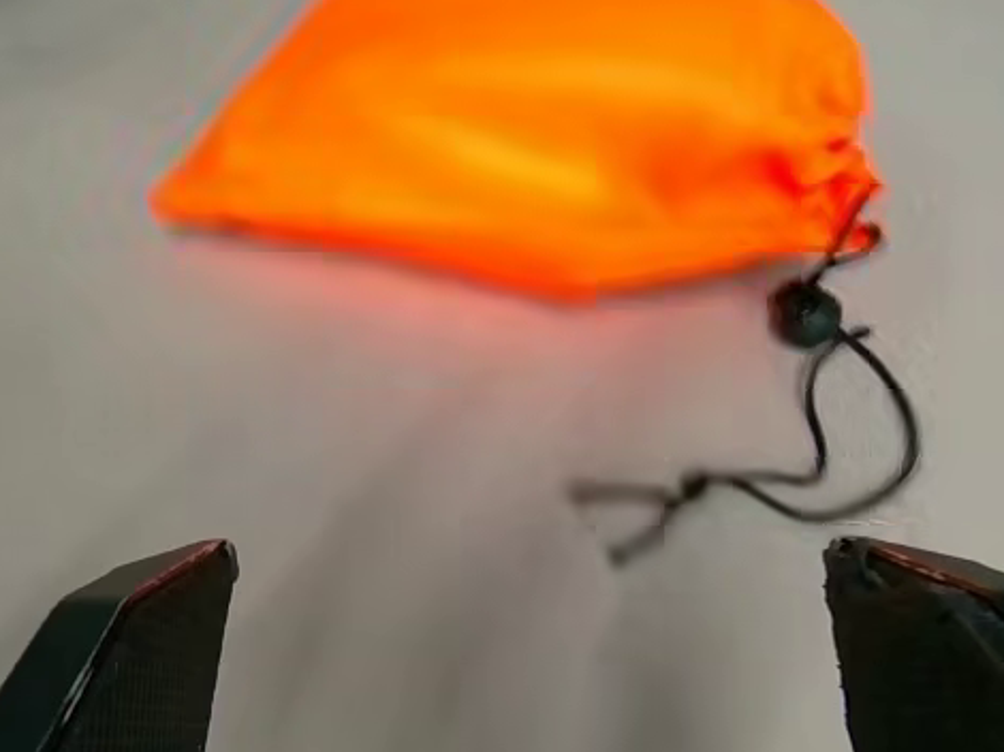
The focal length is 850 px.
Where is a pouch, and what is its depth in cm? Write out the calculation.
Location: (524, 120)
Endpoints: (195, 139), (859, 139)
Span in pixels = 859 - 195 = 664 px
Real span ≈ 17.8 cm
Depth = focal length · real span / span in pixels = 850 · 17.8 / 664 = 22.8 cm
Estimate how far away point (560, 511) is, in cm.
19.7
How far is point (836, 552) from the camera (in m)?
0.099
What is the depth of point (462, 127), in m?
0.214
